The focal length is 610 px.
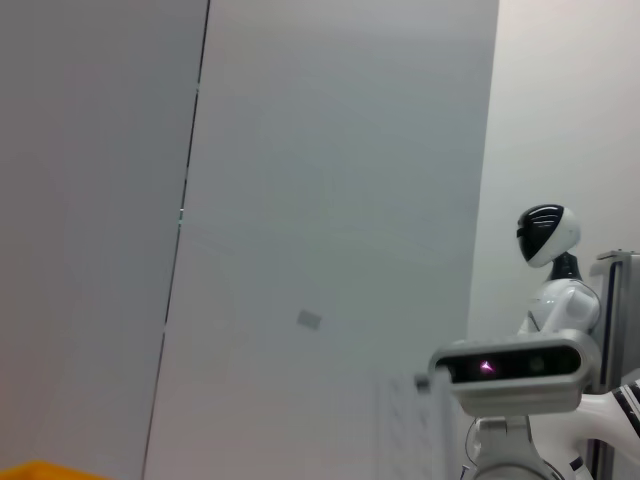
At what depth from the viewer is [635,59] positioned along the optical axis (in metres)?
2.501

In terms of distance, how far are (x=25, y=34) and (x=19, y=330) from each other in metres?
0.260

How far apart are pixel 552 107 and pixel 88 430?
7.715 feet

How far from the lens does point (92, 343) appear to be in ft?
2.206

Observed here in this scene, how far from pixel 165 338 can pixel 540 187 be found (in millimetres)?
2047

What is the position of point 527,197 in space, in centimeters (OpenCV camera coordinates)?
(87.6, -18.5, 251.1)

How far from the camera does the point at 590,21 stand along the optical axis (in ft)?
8.345

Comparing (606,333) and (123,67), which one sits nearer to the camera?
(123,67)

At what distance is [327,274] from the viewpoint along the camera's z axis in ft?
2.651

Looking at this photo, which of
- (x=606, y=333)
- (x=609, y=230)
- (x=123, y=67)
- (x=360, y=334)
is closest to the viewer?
(x=123, y=67)

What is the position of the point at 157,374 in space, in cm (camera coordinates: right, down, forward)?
(-21.3, 18.0, 83.6)

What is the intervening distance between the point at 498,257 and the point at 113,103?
2.097 meters

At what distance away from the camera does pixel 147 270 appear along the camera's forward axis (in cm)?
77.6

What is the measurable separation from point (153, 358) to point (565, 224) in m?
1.590

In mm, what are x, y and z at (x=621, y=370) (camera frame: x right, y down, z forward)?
(929, 387, 1858)

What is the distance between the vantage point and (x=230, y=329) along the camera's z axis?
0.825m

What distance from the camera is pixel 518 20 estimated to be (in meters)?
2.588

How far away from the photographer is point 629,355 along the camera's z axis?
185.8cm

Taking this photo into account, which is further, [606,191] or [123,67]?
[606,191]

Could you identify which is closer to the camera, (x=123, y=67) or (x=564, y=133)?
(x=123, y=67)

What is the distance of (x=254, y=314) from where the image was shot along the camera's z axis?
0.821 metres

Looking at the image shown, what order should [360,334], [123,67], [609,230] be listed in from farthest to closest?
[609,230] → [360,334] → [123,67]

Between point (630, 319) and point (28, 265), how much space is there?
71.09 inches
